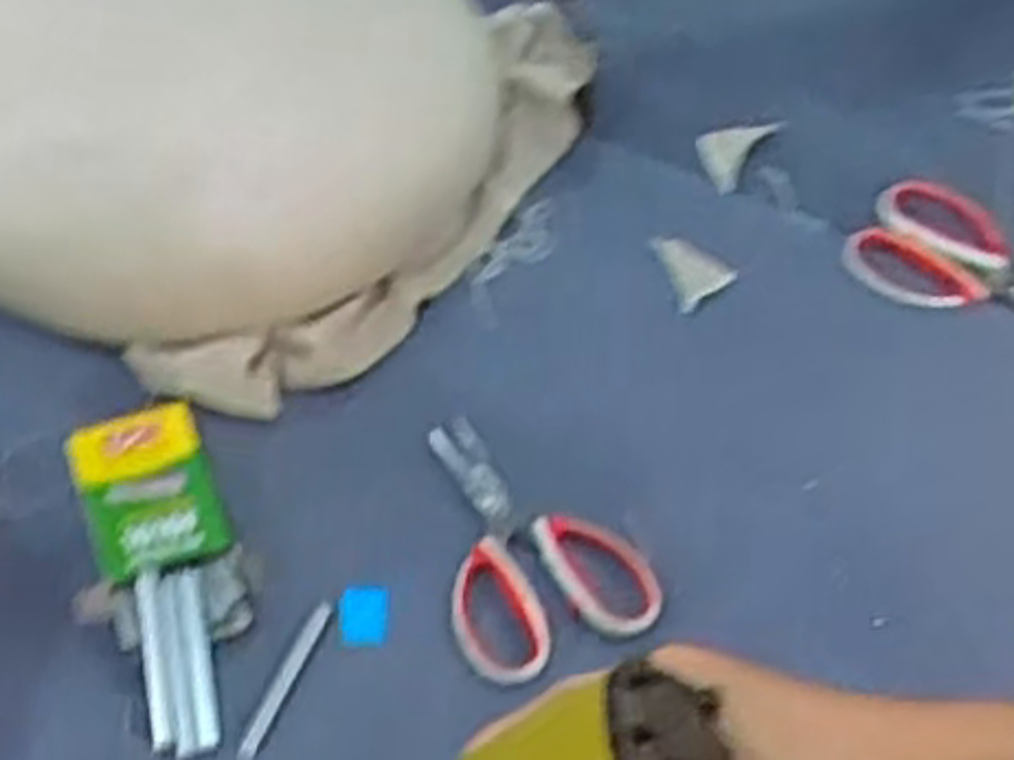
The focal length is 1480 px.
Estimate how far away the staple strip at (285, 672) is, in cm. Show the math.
Endpoints: (328, 601), (240, 759)
True size ≈ 10.4 cm
Size in the image = √((328 − 240)² + (759 − 601)²) = 181 px
Depth = focal length × true size / size in the image = 1480 × 10.4 / 181 = 85.0 cm
